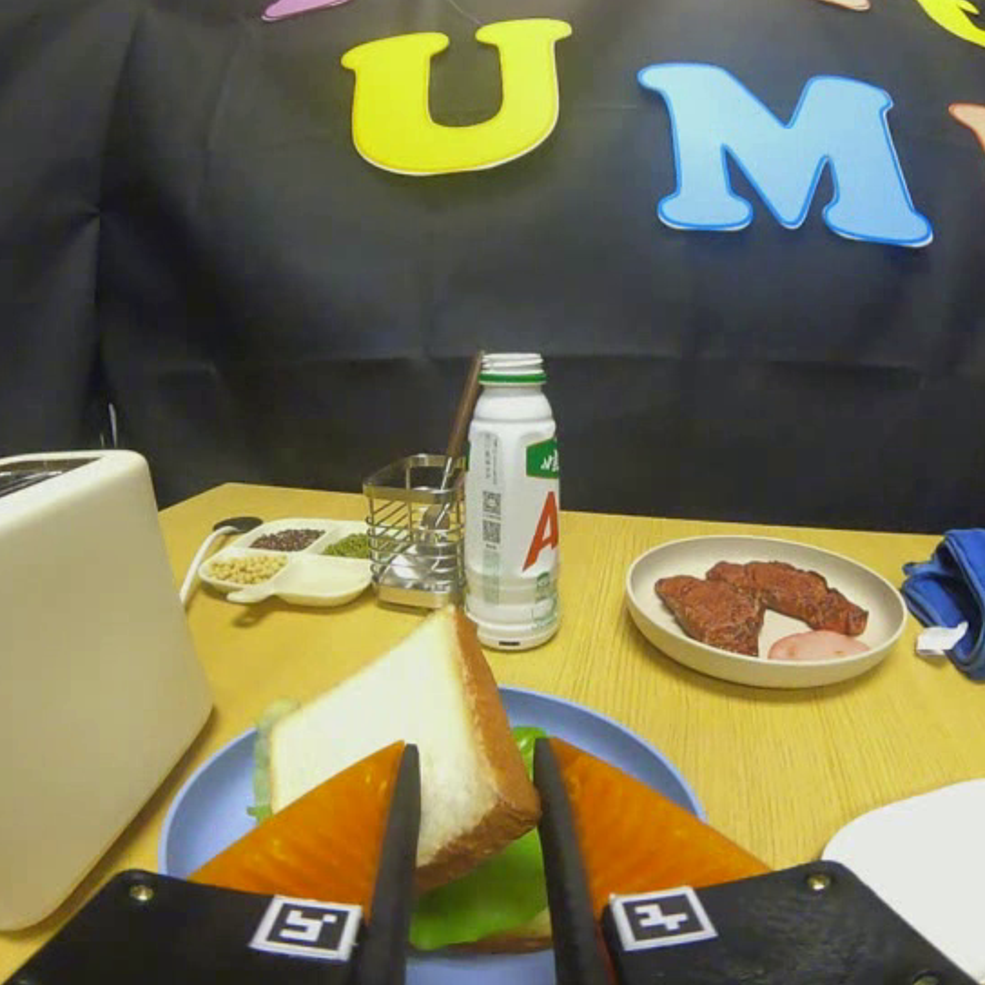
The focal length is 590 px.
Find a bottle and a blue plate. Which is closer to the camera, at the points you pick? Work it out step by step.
Bottle: pixel (512, 501), depth ≈ 34.1 cm
Blue plate: pixel (213, 826), depth ≈ 20.2 cm
Compare the depths: 20.2 < 34.1
Closer: blue plate
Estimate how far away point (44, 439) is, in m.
0.758
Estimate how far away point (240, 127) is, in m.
0.643
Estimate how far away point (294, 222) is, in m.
0.669
